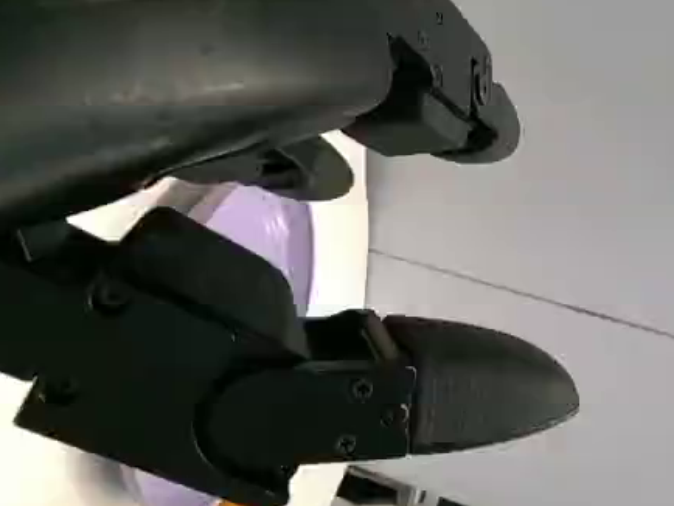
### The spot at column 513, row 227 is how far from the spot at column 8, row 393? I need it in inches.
17.4

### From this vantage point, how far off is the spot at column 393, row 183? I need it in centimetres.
58.7

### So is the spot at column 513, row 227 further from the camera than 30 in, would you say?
No

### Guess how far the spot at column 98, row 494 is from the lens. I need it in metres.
0.295

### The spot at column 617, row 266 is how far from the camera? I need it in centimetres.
53.8

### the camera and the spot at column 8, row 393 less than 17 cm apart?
No

